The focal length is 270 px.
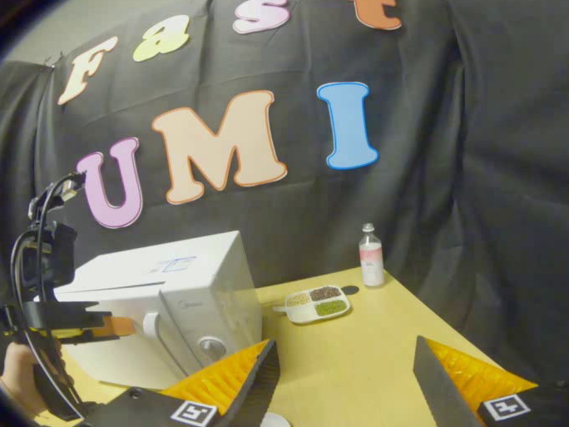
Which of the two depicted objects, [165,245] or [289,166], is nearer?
[165,245]

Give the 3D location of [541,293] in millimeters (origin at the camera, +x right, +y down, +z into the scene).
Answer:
(687, 240, 436)

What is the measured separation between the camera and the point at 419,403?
0.253m

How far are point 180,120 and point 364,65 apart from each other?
1.912 ft

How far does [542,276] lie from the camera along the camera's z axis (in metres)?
0.436

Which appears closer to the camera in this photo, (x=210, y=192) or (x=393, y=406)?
(x=393, y=406)

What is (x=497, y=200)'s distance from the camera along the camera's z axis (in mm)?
604

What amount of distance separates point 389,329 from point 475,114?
781 mm

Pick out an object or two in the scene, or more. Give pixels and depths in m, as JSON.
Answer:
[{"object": "pink label", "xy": [372, 255], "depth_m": 0.632}, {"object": "microwave oven", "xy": [175, 301], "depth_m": 0.326}]

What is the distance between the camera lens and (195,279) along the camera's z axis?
1.138 feet

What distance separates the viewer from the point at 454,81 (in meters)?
0.675

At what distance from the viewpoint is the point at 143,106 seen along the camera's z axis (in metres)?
0.672

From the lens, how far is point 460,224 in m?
0.759

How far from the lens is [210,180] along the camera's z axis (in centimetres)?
73.4

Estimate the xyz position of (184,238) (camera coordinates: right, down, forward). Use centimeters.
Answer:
(-30.4, 7.7, 75.5)

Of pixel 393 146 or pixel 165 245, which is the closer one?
pixel 165 245

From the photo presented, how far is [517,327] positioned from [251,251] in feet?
2.919

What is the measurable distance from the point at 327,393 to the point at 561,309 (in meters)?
0.655
